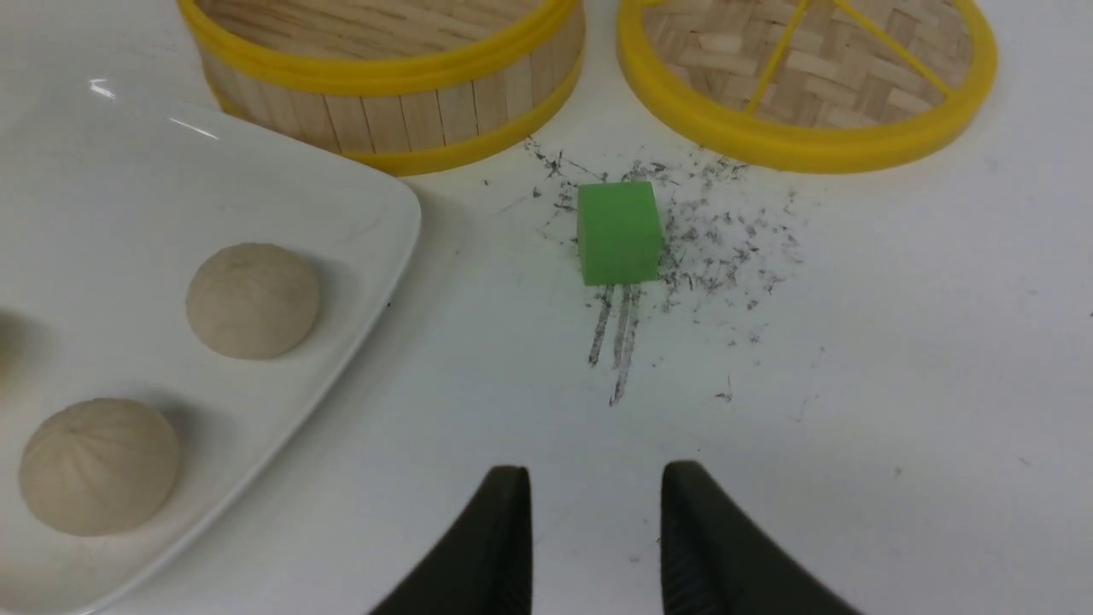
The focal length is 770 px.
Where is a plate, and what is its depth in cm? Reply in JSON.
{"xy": [146, 182], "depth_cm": 39.9}
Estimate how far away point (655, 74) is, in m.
0.432
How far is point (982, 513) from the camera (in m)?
0.301
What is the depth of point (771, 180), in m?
0.408
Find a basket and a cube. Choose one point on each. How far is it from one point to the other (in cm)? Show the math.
Basket: pixel (412, 84), depth ≈ 36.7 cm
Cube: pixel (620, 240), depth ≈ 34.4 cm
Offset across the image ≈ 12.3 cm
Depth offset = 36.7 - 34.4 = 2.3 cm
Distance = sqrt(offset across the image^2 + depth offset^2) = sqrt(12.3^2 + 2.3^2) = 12.5 cm
